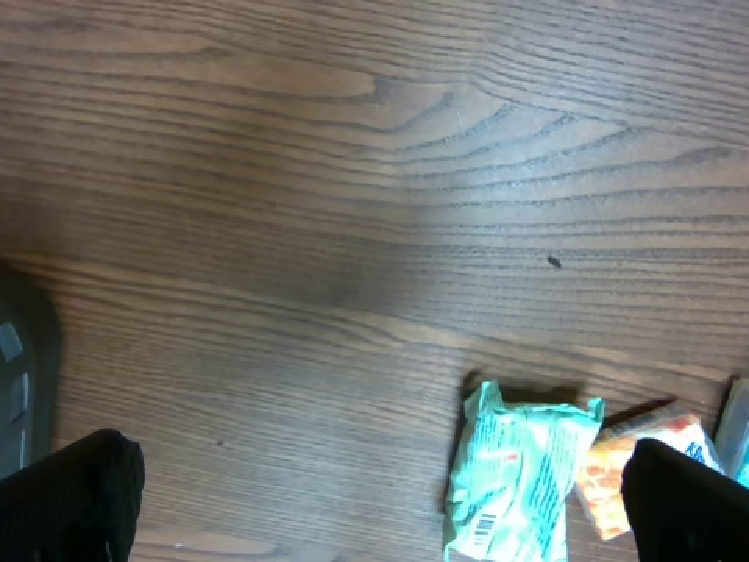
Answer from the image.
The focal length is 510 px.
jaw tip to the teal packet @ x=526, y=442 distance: 19.8 centimeters
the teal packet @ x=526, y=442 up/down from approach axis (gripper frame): down by 12.3 centimeters
